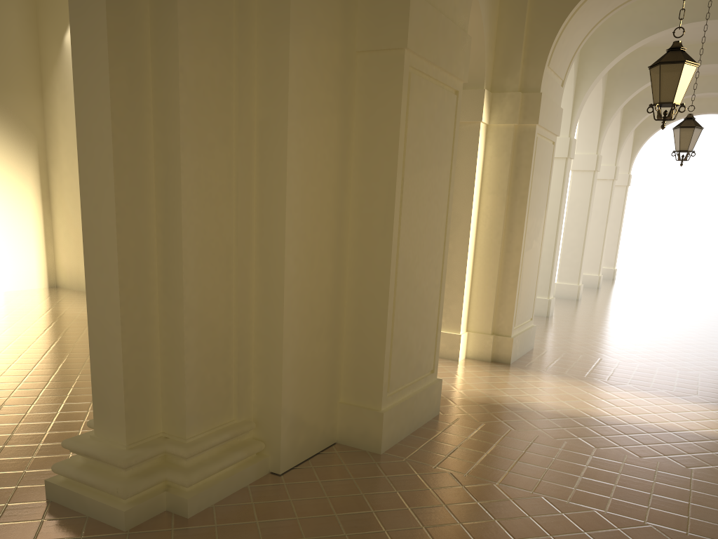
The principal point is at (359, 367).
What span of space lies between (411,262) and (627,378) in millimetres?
5007

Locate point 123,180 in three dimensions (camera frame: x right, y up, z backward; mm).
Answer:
(-1584, 1253, -4122)

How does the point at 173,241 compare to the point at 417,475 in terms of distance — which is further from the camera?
the point at 417,475

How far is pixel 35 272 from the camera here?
47.4 ft

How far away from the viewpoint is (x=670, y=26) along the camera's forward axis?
1222 cm

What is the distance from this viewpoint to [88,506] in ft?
14.7

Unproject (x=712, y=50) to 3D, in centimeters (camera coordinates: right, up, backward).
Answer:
(868, 778, -1506)

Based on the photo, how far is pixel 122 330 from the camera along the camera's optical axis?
14.2 feet

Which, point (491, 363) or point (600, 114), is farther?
point (600, 114)

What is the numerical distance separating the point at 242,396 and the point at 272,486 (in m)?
0.79

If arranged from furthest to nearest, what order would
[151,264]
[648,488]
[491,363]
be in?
[491,363]
[648,488]
[151,264]

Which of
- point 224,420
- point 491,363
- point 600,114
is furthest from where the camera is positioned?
point 600,114

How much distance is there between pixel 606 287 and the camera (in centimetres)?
2144

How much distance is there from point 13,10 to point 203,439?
13.1m

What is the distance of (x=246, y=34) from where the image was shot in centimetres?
449

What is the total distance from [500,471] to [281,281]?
2651mm

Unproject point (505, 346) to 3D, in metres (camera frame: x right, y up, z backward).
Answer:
(2.33, 0.34, -9.72)

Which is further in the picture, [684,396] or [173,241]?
[684,396]

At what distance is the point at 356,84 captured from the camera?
5.34 meters

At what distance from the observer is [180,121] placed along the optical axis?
4141 mm

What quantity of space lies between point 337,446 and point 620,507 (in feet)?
8.54

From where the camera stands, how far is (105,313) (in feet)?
14.3

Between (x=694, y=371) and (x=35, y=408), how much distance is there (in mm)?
9518
